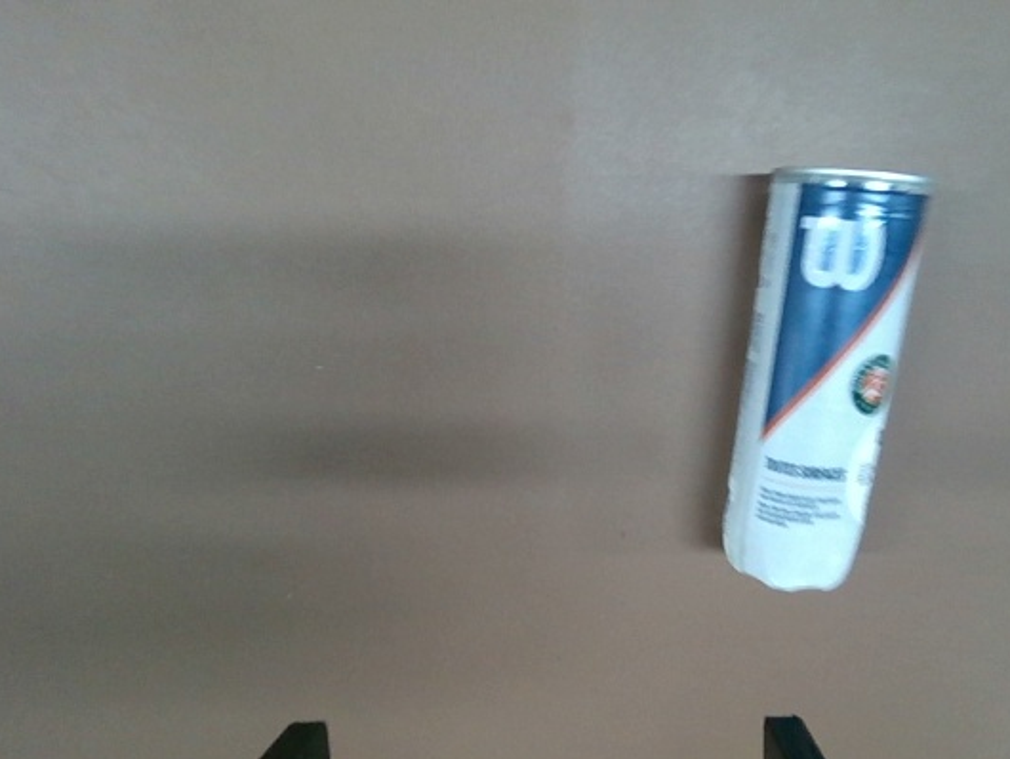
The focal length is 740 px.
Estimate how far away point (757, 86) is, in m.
0.365
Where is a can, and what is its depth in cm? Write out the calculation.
Position in the image: (828, 370)
Edges: (791, 589), (853, 170)
Span in the image = √((853 − 791)² + (589 − 170)²) = 424 px
Actual span ≈ 21.0 cm
Distance = focal length × actual span ÷ span in the image = 740 × 21.0 ÷ 424 = 36.7 cm
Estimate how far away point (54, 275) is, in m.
0.384
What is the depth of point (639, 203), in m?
0.383
